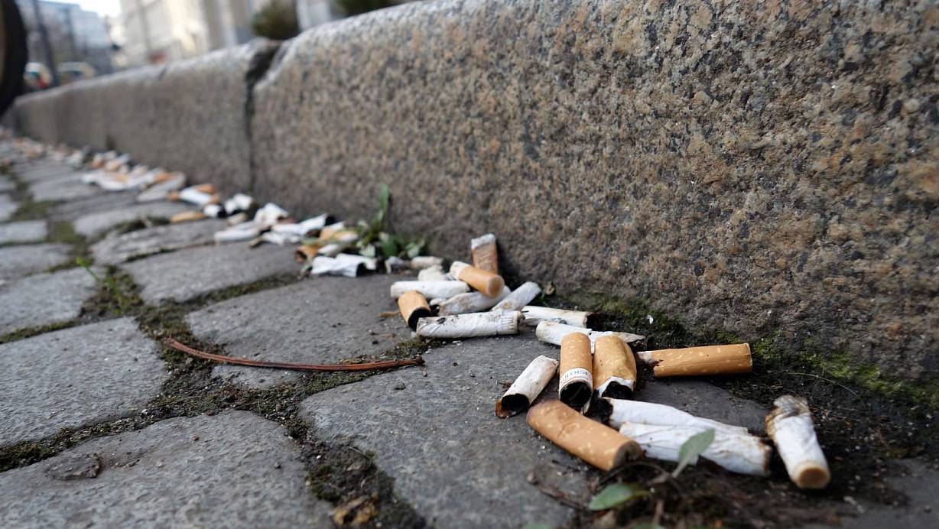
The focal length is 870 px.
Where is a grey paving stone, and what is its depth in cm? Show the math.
Position in the image: (303, 326)
Opposite edges: (196, 335), (396, 306)
Span in the image = sqrt((396 - 196)^2 + (335 - 306)^2) = 202 px
True span: about 6.8 cm
Distance from the camera = focal length * true span / span in the image = 870 * 6.8 / 202 = 29.3 cm
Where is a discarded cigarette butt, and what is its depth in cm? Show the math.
Position in the image: (716, 452)
Opposite edges: (620, 432), (768, 458)
Span in the image = sqrt((768 - 620)^2 + (458 - 432)^2) = 150 px
True span: about 3.3 cm
Distance from the camera = focal length * true span / span in the image = 870 * 3.3 / 150 = 19.1 cm
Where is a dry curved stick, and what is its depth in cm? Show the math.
Position in the image: (292, 366)
Opposite edges: (164, 342), (421, 364)
Span in the image = sqrt((421 - 164)^2 + (364 - 342)^2) = 258 px
True span: about 7.8 cm
Distance from the camera = focal length * true span / span in the image = 870 * 7.8 / 258 = 26.3 cm
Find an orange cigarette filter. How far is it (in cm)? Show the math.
Position in the image: (582, 435)
Opposite edges: (528, 410), (633, 459)
Span in the image = sqrt((633 - 528)^2 + (459 - 410)^2) = 116 px
True span: about 2.6 cm
Distance from the camera = focal length * true span / span in the image = 870 * 2.6 / 116 = 19.5 cm
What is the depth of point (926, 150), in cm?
19.5
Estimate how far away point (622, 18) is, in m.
0.247
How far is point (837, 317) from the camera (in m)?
0.216
